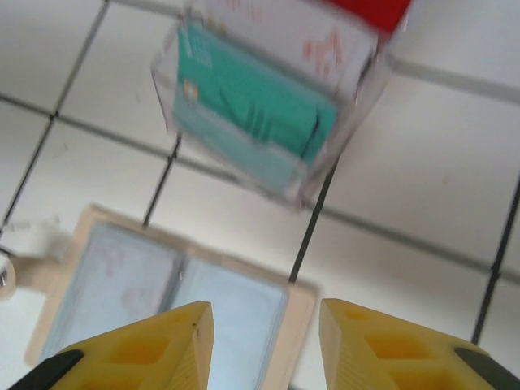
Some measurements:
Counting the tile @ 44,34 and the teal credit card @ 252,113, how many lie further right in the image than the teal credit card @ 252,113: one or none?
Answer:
None
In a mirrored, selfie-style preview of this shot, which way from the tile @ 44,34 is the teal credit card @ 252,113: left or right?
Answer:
Left
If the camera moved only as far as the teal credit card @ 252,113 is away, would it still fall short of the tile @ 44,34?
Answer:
Yes
